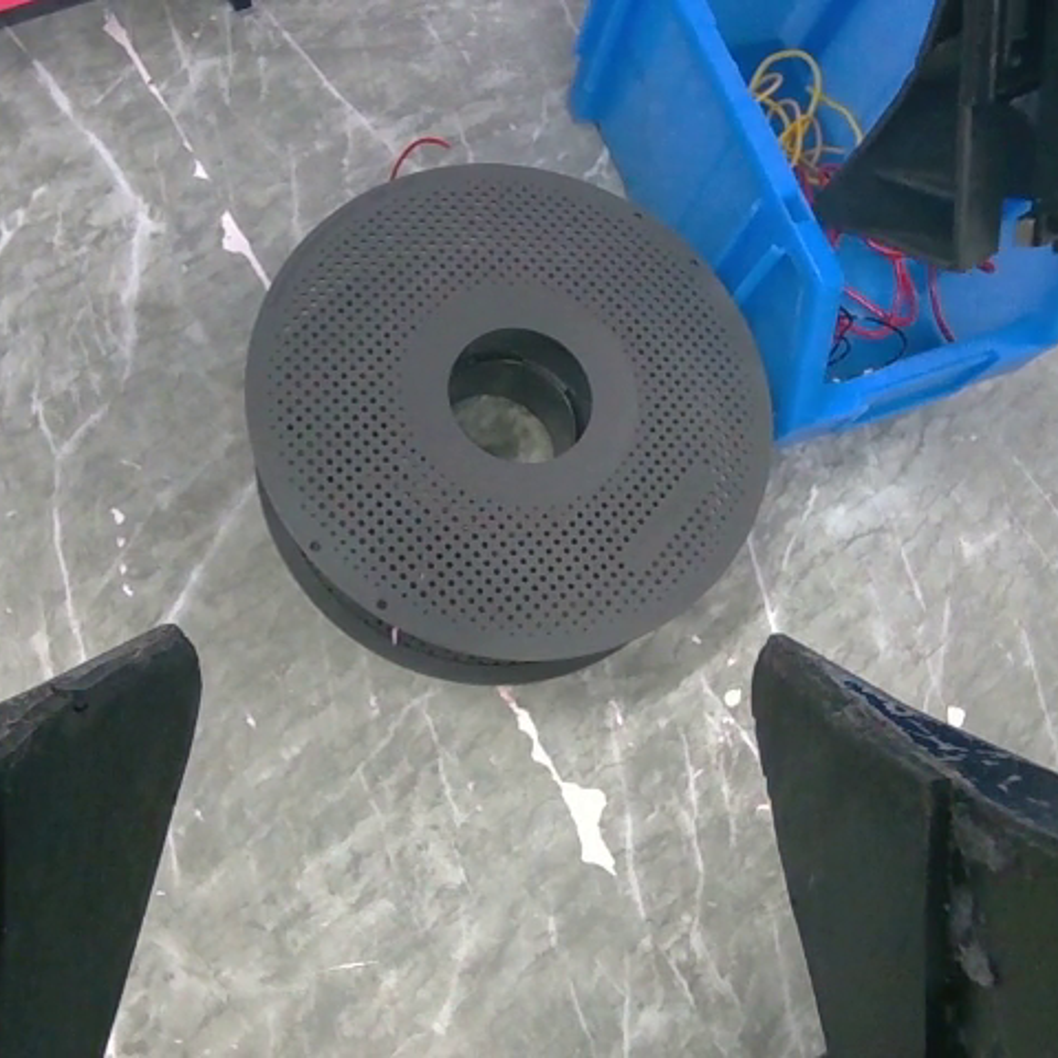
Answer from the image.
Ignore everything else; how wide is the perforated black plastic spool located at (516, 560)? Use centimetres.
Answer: Approximately 19.7cm.
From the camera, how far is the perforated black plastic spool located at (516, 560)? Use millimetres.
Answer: Approximately 335mm.
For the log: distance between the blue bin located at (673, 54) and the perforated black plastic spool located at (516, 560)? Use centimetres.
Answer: Approximately 22.2cm.
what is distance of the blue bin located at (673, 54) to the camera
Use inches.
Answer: Approximately 15.3in.
